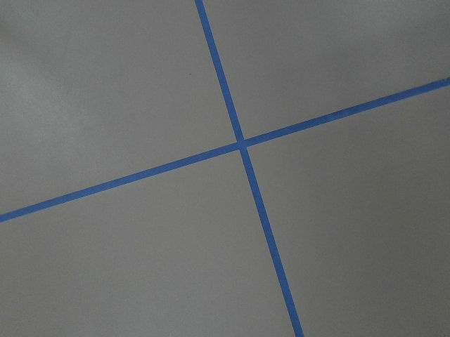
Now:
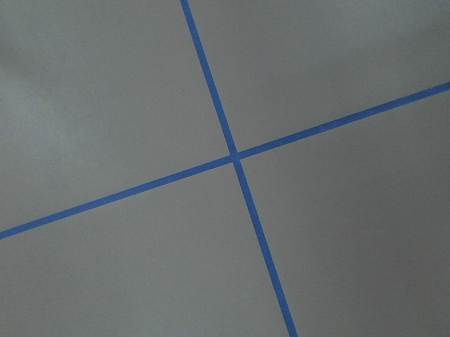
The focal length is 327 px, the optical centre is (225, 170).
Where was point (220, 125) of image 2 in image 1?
[227, 111]
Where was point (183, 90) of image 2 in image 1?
[190, 75]
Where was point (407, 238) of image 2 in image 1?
[415, 231]
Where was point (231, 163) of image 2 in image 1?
[238, 151]
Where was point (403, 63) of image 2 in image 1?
[418, 52]
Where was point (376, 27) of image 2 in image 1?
[391, 13]
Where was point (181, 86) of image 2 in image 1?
[188, 70]
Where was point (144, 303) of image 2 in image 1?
[146, 290]
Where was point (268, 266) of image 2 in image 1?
[273, 256]
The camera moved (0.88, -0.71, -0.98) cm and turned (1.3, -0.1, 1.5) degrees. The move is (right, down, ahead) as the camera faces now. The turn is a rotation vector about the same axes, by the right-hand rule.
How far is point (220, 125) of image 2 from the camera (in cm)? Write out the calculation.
Match in image 1: (227, 111)
Lens distortion: small
Corrected for the turn = (227, 111) rotated by (-1.3, 0.1, -1.5) degrees = (226, 119)
Shift in x = 226 - 220 = 6 px, too small to triangulate
Depth ≈ 44.4 cm
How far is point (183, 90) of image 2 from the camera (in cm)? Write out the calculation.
Match in image 1: (190, 75)
Lens distortion: small
Corrected for the turn = (190, 75) rotated by (-1.3, 0.1, -1.5) degrees = (188, 84)
Shift in y = 84 - 90 = -6 px, too small to triangulate
Depth ≈ 45.4 cm
